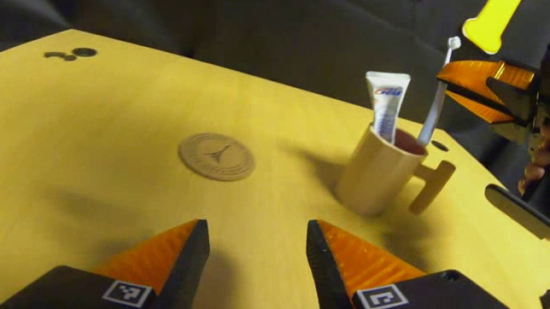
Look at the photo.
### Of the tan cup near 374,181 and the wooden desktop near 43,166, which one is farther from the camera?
The tan cup.

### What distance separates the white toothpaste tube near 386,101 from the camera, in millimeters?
278 millimetres.

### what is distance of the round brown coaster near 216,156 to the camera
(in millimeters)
314 millimetres.

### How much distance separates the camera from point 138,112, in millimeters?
327 millimetres.

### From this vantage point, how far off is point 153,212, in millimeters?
215 millimetres.

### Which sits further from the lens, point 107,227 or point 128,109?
Point 128,109.

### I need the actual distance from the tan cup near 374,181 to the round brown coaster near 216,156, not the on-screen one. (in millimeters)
179 millimetres.

